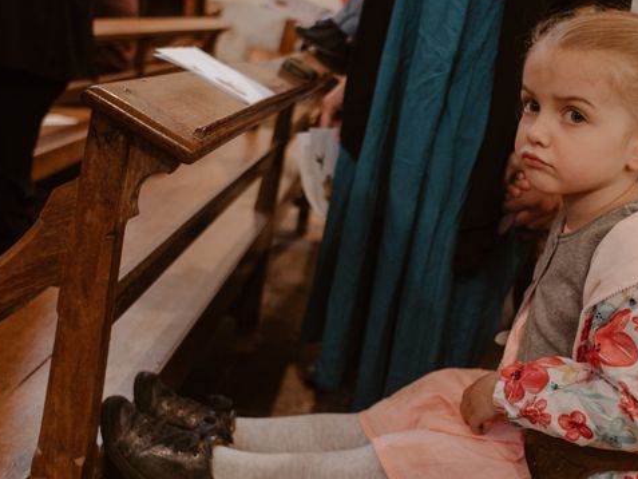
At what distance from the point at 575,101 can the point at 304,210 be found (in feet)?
10.1

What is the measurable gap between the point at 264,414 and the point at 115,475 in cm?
102

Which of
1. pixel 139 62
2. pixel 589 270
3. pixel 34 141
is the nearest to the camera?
pixel 589 270

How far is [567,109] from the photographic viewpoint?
114 centimetres

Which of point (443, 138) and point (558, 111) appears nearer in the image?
point (558, 111)

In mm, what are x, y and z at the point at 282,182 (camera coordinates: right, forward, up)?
(-144, 3324, 226)

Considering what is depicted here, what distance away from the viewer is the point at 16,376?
132cm

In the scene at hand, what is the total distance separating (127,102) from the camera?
0.91 metres

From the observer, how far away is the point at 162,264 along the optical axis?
1.53m

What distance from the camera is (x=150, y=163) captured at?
968mm

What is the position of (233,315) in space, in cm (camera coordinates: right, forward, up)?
(-29, 279, -25)

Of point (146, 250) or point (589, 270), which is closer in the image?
point (589, 270)

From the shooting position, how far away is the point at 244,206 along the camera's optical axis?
2.93 meters

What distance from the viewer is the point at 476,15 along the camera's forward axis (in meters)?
1.53

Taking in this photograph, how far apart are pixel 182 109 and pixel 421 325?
823 mm

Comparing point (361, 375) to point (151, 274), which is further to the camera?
point (361, 375)

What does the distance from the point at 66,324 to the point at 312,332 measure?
3.37 ft

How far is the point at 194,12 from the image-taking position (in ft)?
20.0

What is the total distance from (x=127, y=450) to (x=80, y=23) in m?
0.98

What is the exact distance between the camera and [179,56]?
142cm

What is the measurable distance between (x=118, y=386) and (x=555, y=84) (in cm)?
84

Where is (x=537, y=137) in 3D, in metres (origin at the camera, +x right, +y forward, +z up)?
(0.30, 1.14, 0.14)

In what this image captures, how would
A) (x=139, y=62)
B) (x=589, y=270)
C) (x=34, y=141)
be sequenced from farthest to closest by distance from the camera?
(x=139, y=62), (x=34, y=141), (x=589, y=270)
